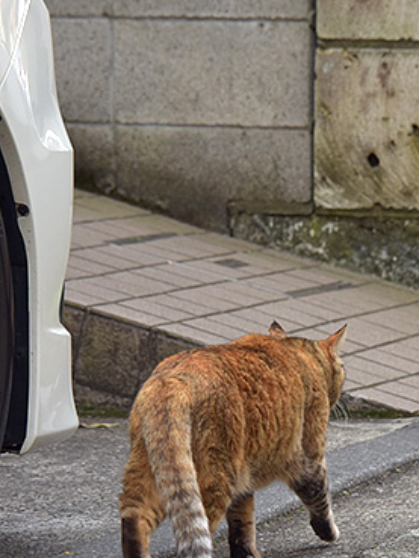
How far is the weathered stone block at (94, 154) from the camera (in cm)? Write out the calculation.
Edge pixels: (91, 124), (93, 191)
Physical size: about 35.8 cm
Size in the image = sqrt((93 - 91)^2 + (191 - 124)^2) = 67 px
Focal length: about 2910 px
Depth = focal length * physical size / size in the image = 2910 * 35.8 / 67 = 1554.9 cm
